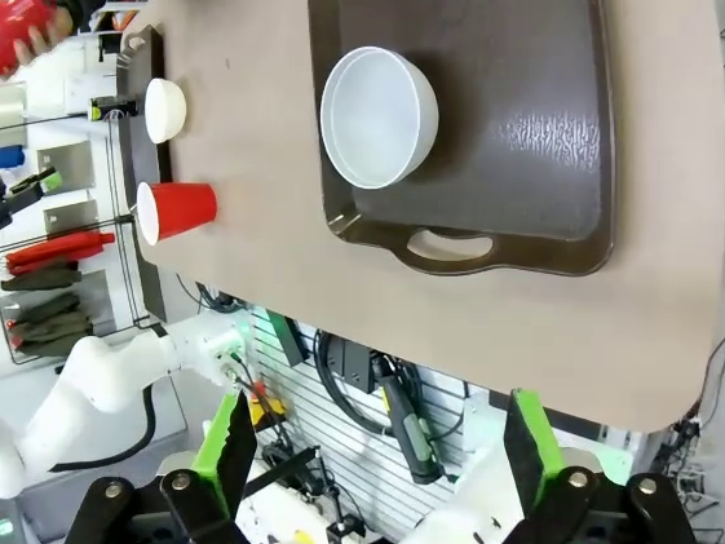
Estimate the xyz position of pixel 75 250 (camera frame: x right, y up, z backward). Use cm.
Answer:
(-248.0, 19.1, -353.7)

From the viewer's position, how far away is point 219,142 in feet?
2.175

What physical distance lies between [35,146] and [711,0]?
4.280m

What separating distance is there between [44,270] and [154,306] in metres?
1.125

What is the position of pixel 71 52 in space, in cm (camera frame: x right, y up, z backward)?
(-249.5, 187.3, -316.4)

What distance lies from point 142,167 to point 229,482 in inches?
38.70

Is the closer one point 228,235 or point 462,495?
point 462,495

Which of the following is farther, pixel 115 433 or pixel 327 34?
pixel 115 433

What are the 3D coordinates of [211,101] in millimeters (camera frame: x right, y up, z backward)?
(-229, 257, -653)

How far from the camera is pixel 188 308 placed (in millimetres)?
3572

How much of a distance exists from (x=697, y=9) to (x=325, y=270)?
449mm

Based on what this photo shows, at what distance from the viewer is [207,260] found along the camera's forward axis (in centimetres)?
78.9

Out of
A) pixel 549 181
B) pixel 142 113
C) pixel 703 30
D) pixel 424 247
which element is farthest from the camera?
pixel 142 113

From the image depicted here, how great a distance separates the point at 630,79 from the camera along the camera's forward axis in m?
0.251

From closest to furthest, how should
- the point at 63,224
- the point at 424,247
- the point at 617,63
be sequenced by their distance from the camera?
1. the point at 617,63
2. the point at 424,247
3. the point at 63,224

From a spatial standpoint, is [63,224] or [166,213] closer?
[166,213]

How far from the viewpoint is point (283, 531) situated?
3.470 ft

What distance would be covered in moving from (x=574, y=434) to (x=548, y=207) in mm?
314

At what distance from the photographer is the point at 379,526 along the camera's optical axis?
880 mm

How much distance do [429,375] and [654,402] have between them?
0.403 meters

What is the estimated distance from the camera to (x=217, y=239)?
736 mm

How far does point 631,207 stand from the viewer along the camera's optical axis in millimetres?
274

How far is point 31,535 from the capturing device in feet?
10.620
